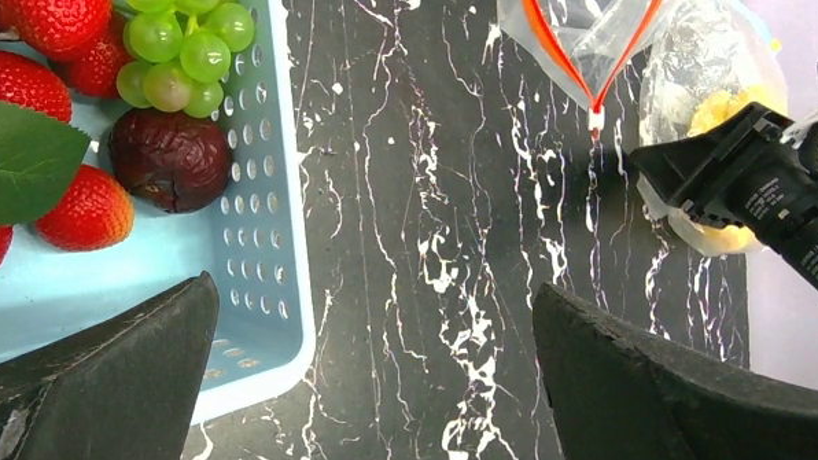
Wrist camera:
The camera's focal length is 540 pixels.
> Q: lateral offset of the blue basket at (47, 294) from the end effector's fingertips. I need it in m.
left 0.142 metres
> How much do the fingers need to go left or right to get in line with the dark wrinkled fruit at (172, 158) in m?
left 0.080 metres
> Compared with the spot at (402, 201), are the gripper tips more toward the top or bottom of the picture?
bottom
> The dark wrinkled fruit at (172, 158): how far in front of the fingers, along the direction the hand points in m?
0.074 metres
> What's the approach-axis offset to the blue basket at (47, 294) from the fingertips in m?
0.042 metres
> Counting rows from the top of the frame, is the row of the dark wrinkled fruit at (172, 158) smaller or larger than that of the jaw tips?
smaller
